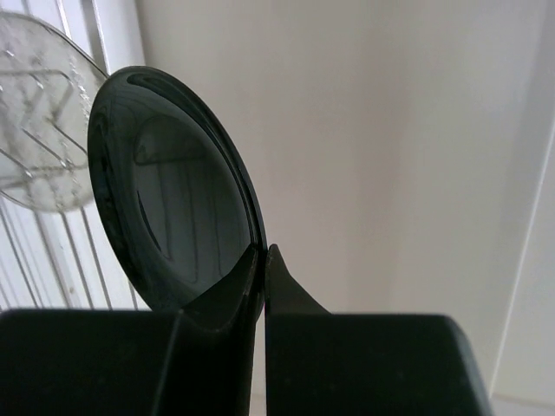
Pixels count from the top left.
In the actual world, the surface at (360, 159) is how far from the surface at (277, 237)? 18.5 centimeters.
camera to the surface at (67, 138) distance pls 33.2 centimeters.
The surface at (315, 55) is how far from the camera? 44.2 centimeters.
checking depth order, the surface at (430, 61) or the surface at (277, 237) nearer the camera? The surface at (430, 61).
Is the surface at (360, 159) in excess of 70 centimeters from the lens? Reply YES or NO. NO.
